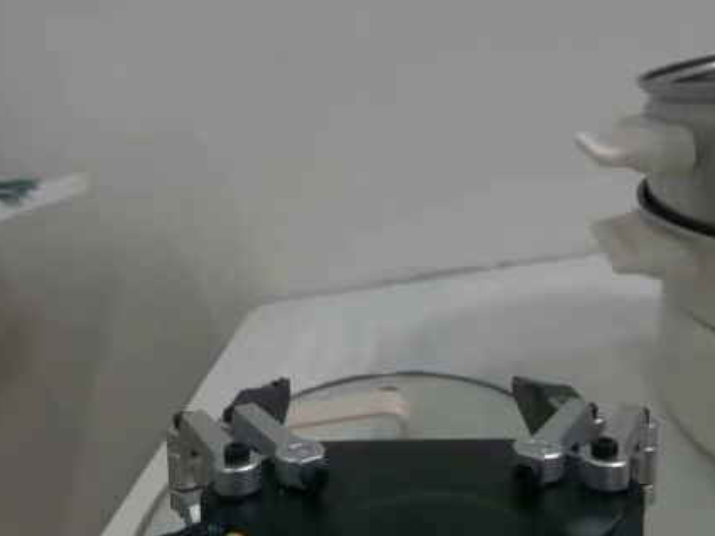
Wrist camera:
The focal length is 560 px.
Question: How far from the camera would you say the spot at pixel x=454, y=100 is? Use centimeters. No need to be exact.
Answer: 62 centimeters

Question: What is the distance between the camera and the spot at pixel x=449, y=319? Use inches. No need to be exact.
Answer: 23 inches

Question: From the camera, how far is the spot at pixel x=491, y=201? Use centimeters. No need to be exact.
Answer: 66 centimeters

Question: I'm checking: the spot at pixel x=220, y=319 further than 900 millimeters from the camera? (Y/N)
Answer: N

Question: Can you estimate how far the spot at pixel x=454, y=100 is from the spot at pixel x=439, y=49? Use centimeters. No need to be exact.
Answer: 6 centimeters

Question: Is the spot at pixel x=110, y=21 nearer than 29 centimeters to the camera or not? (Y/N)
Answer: N

